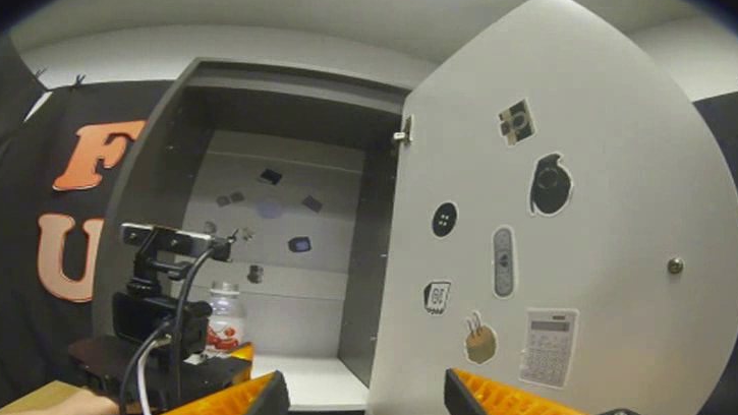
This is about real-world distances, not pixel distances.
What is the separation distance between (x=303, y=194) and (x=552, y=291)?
639 mm

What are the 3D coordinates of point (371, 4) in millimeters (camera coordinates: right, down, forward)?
(19, -1454, 1661)

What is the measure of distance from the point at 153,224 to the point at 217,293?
19.3cm

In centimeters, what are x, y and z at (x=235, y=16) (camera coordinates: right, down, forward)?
(-86.2, -149.7, 169.8)

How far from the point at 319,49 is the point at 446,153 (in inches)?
75.85

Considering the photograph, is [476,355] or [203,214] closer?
[476,355]

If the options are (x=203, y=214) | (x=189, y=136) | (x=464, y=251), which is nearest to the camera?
(x=464, y=251)

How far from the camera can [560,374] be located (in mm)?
139

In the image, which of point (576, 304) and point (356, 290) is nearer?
point (576, 304)

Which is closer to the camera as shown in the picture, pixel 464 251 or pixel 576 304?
pixel 576 304

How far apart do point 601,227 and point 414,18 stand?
216.1 centimetres

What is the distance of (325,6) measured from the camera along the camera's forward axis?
167.8 centimetres

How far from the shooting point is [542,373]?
152 millimetres

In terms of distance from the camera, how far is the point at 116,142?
0.763 m

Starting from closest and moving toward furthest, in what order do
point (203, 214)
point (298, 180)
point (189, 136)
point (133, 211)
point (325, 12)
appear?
point (133, 211) → point (189, 136) → point (203, 214) → point (298, 180) → point (325, 12)

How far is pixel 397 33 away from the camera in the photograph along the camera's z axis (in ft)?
6.313

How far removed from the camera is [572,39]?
17.9cm

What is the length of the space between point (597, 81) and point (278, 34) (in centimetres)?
216.9

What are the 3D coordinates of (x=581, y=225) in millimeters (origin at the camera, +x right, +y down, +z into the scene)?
(124, 7, 161)

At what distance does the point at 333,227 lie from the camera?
749mm

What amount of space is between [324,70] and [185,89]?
23.8cm

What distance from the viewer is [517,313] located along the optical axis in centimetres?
19.1

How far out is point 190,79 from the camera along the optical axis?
1.474 ft
